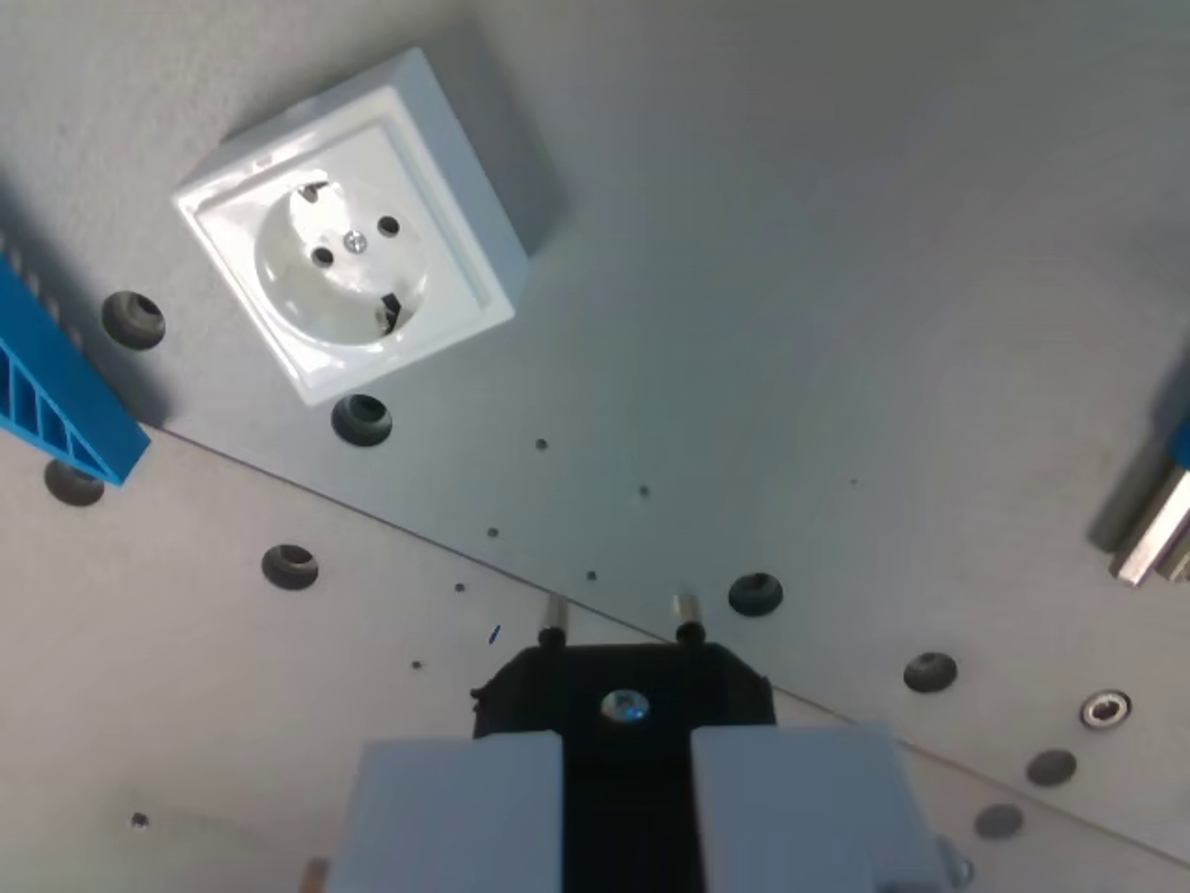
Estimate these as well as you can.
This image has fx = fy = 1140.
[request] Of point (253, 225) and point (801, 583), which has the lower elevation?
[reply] point (801, 583)
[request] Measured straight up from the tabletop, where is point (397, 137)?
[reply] 4.8cm
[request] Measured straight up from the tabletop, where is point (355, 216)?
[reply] 3.4cm
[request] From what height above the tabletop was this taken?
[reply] 31.0cm
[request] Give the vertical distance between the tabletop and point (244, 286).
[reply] 4.9cm
